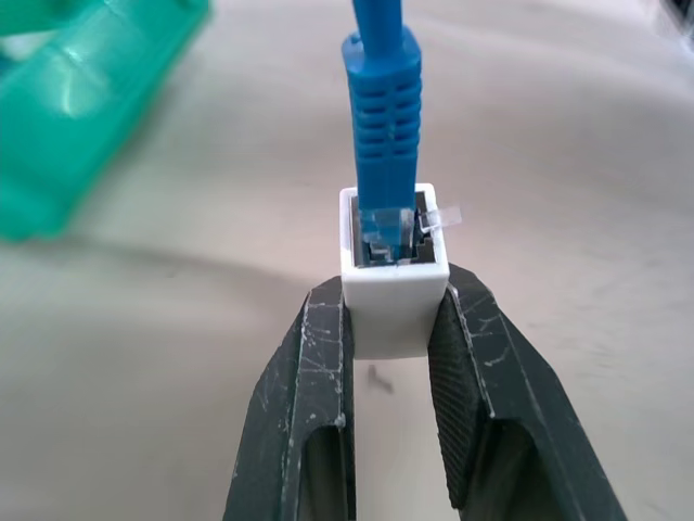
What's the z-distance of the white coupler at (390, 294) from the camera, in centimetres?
7.7cm.
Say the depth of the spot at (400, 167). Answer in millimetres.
67mm.
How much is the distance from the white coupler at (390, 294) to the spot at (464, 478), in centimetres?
3.1cm.
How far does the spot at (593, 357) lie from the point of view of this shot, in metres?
0.126m.
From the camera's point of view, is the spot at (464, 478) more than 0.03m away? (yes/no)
Yes.
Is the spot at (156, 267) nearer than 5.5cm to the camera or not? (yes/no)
No.
